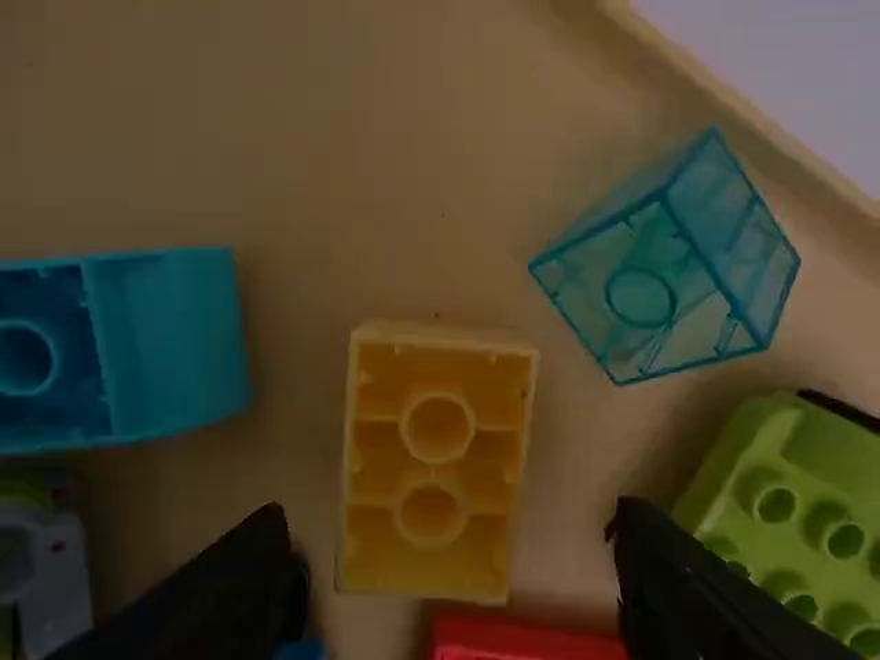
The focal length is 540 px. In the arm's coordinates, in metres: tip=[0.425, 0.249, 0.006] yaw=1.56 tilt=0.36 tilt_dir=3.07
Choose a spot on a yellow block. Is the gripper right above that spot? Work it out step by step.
Yellow block: at (429, 564)
Spot straight below the gripper: (454, 524)
Gap right in the picture ~ -0.005 m
Gap up in the picture ~ -0.008 m
Picture right, in the arm's axes = (cos(yaw), sin(yaw)) = (cos(1.56), sin(1.56)) = (0.011, 1.000)
Picture up, in the arm's axes = (-sin(yaw), cos(yaw)) = (-1.000, 0.011)
Move = gap right * picture right + gap up * picture up = -0.005 * (0.011, 1.000) + (-0.008) * (-1.000, 0.011) = (0.008, -0.005) m
Target = tip + move = (0.425, 0.249) + (0.008, -0.005) = (0.433, 0.244) m
Length of the move = sqrt(0.008**2 + (-0.005)**2) = 0.009 m
Lined up (within 0.02 m)? 0.009 < 0.02, so yes
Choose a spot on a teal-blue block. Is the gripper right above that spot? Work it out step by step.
Teal-blue block: at (172, 344)
Spot straight below the gripper: (454, 524)
Gap right in the picture ~ -0.049 m
Gap up in the picture ~ 0.033 m
Picture right, in the arm's axes = (cos(yaw), sin(yaw)) = (cos(1.56), sin(1.56)) = (0.011, 1.000)
Picture up, in the arm's axes = (-sin(yaw), cos(yaw)) = (-1.000, 0.011)
Move = gap right * picture right + gap up * picture up = -0.049 * (0.011, 1.000) + 0.033 * (-1.000, 0.011) = (-0.034, -0.049) m
Target = tip + move = (0.425, 0.249) + (-0.034, -0.049) = (0.391, 0.200) m
Length of the move = sqrt((-0.034)**2 + (-0.049)**2) = 0.060 m
Lined up (within 0.02 m)? 0.060 >= 0.02, so no
